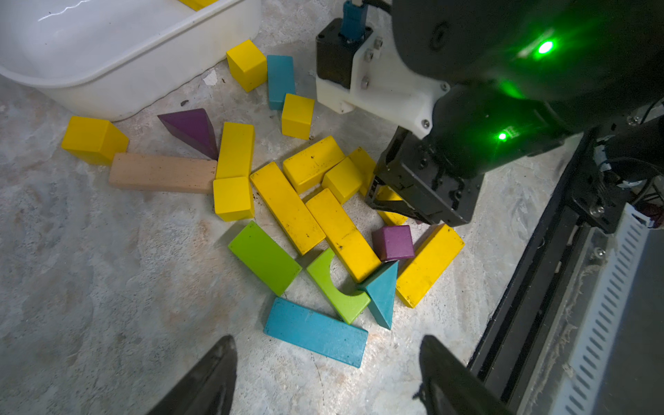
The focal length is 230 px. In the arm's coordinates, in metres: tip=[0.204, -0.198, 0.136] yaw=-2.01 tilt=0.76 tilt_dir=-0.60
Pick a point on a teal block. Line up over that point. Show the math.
Teal block: pixel (296, 324)
Where the gripper would land: (308, 311)
Error right in the image ≈ -0.011 m
Error up in the image ≈ -0.010 m
Image right, in the arm's axes = (cos(yaw), sin(yaw)) = (cos(-2.01), sin(-2.01)) = (-0.425, -0.905)
Image up, in the arm's axes = (-sin(yaw), cos(yaw)) = (0.905, -0.425)
Move = error right * image right + error up * image up = -0.011 * (-0.425, -0.905) + (-0.010) * (0.905, -0.425) = (-0.004, 0.014) m
Target = tip + move = (0.204, -0.198) + (-0.004, 0.014) = (0.200, -0.184) m
Length of the move = sqrt((-0.004)^2 + 0.014^2) = 0.015 m
Lined up already (within 0.02 m)? 0.015 < 0.02, so yes
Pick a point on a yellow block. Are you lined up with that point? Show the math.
Yellow block: pixel (347, 241)
Where the gripper would land: (308, 311)
Error right in the image ≈ 0.035 m
Error up in the image ≈ 0.059 m
Image right, in the arm's axes = (cos(yaw), sin(yaw)) = (cos(-2.01), sin(-2.01)) = (-0.425, -0.905)
Image up, in the arm's axes = (-sin(yaw), cos(yaw)) = (0.905, -0.425)
Move = error right * image right + error up * image up = 0.035 * (-0.425, -0.905) + 0.059 * (0.905, -0.425) = (0.039, -0.057) m
Target = tip + move = (0.204, -0.198) + (0.039, -0.057) = (0.243, -0.255) m
Length of the move = sqrt(0.039^2 + (-0.057)^2) = 0.069 m
Lined up (within 0.02 m)? 0.069 >= 0.02, so no
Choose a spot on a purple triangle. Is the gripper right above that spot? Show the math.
Purple triangle: pixel (187, 124)
Where the gripper would land: (308, 311)
Error right in the image ≈ -0.116 m
Error up in the image ≈ 0.155 m
Image right, in the arm's axes = (cos(yaw), sin(yaw)) = (cos(-2.01), sin(-2.01)) = (-0.425, -0.905)
Image up, in the arm's axes = (-sin(yaw), cos(yaw)) = (0.905, -0.425)
Move = error right * image right + error up * image up = -0.116 * (-0.425, -0.905) + 0.155 * (0.905, -0.425) = (0.190, 0.039) m
Target = tip + move = (0.204, -0.198) + (0.190, 0.039) = (0.394, -0.159) m
Length of the move = sqrt(0.190^2 + 0.039^2) = 0.194 m
Lined up (within 0.02 m)? 0.194 >= 0.02, so no
